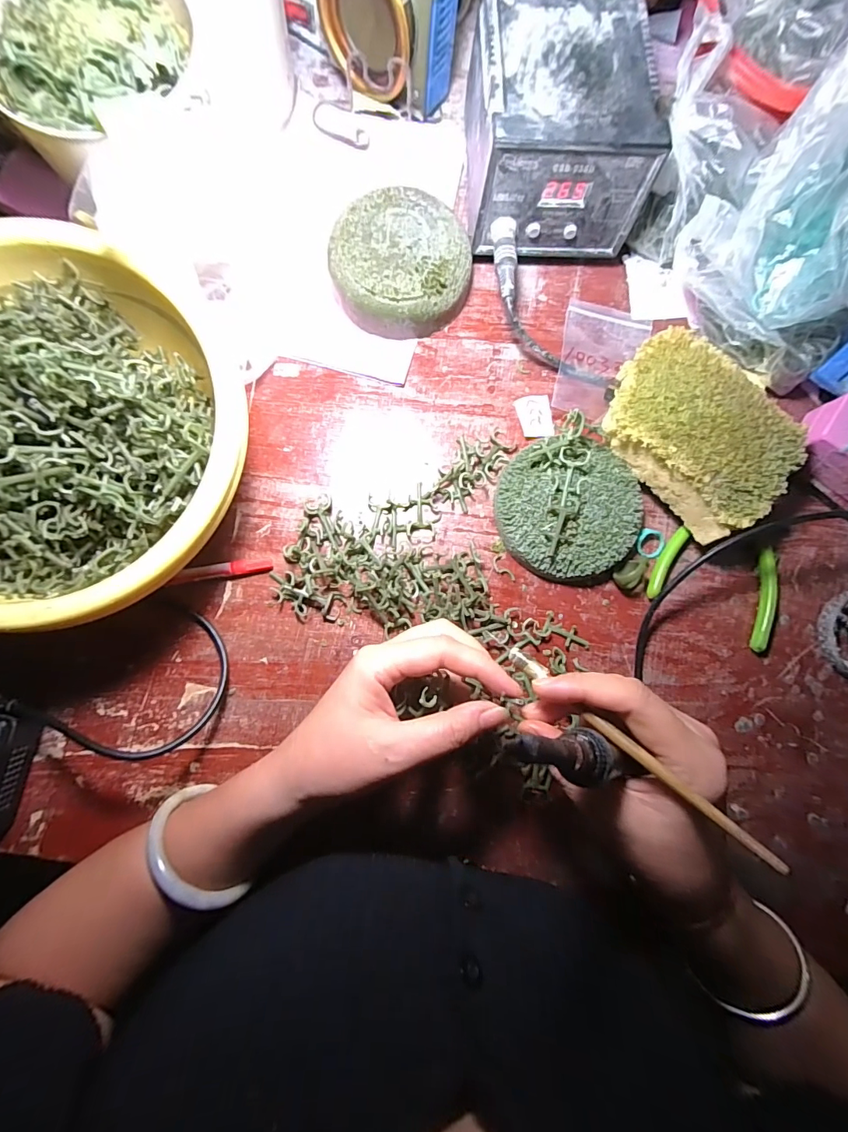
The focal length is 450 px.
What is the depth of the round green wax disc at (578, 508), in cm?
32.9
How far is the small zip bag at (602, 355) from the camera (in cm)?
35.6
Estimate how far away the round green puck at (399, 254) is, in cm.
34.1
